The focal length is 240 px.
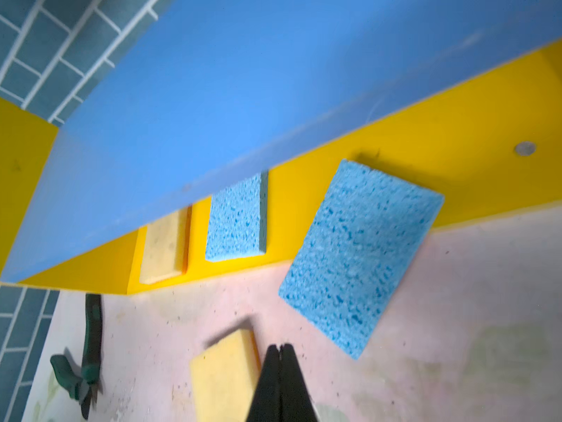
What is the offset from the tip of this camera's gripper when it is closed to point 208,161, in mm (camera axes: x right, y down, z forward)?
(-30, -74, 13)

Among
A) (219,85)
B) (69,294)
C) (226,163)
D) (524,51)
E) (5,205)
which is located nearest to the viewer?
(524,51)

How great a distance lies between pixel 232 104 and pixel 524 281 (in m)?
0.193

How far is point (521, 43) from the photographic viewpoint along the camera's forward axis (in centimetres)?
6.1

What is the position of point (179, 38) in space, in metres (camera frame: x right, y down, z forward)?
(-0.075, -0.118, 0.178)

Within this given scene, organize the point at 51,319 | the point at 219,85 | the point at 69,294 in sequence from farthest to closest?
the point at 51,319 → the point at 69,294 → the point at 219,85

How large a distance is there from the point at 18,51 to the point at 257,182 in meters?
0.465

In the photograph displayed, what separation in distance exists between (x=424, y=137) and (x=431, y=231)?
7.1 cm

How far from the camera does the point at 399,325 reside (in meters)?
0.170

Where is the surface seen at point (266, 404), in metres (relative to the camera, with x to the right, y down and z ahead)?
(-0.004, 0.050, 0.063)

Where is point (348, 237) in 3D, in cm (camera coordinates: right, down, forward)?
(5.2, 1.9, 18.3)

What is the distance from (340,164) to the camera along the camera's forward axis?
20.5cm

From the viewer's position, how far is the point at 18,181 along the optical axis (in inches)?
11.01

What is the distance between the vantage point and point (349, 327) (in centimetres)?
16.4

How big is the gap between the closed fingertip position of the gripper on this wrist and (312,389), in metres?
0.125

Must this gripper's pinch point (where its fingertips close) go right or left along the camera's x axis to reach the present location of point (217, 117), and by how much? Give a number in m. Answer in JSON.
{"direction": "left", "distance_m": 0.028}

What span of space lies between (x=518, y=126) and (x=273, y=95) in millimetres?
173

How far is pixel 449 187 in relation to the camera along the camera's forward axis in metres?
0.172

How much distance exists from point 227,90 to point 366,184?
123 millimetres

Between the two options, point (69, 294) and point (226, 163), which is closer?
point (226, 163)

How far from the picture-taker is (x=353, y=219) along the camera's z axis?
0.610 ft

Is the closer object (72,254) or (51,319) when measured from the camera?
(72,254)

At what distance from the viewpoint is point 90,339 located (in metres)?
0.355

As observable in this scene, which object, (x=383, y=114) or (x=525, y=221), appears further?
(x=525, y=221)

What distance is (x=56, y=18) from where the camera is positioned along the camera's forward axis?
1.139ft

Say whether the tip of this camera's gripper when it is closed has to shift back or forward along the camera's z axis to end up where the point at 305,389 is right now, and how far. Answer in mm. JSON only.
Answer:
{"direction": "back", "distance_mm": 23}

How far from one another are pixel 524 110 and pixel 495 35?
0.151m
